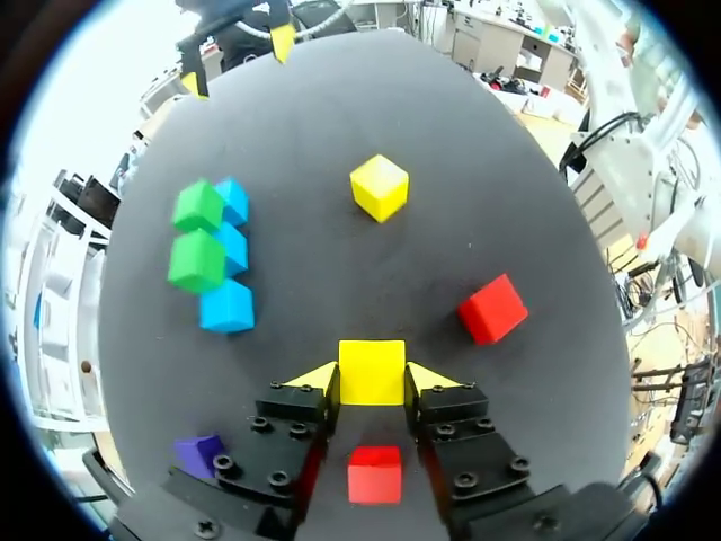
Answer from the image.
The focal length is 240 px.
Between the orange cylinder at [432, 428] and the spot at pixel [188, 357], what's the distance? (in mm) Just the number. Not in frame
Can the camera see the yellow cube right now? Yep
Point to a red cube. [374, 472]
